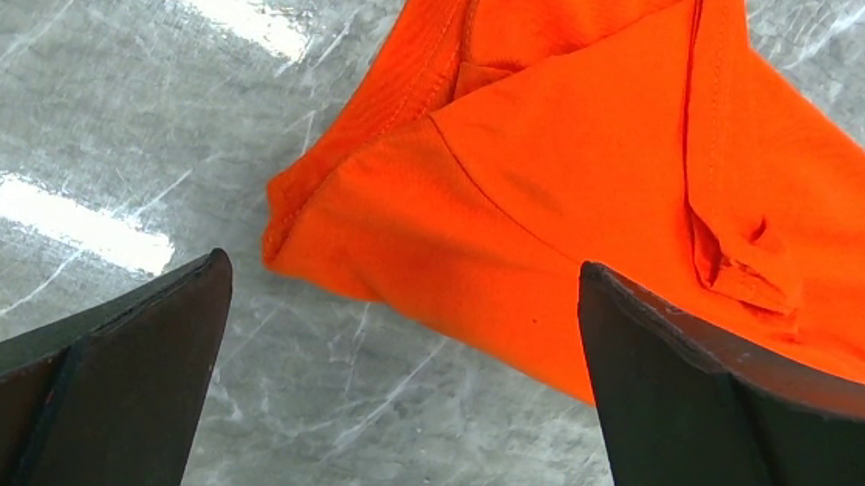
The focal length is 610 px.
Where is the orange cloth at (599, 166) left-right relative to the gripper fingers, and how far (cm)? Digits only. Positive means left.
-7.8
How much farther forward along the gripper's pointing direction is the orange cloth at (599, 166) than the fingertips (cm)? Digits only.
9.5
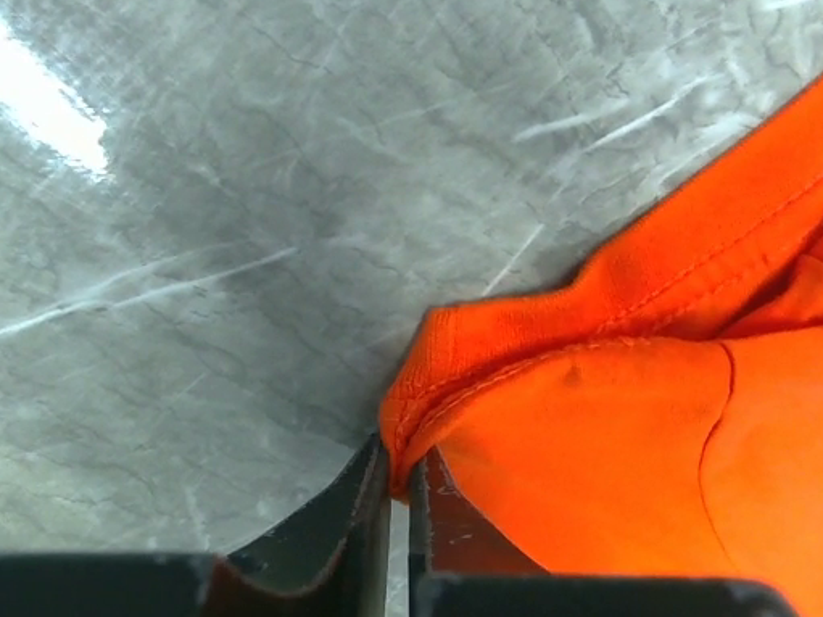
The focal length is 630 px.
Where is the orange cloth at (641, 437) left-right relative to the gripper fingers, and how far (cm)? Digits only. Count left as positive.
-5.8
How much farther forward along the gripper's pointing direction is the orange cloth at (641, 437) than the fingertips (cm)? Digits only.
0.7
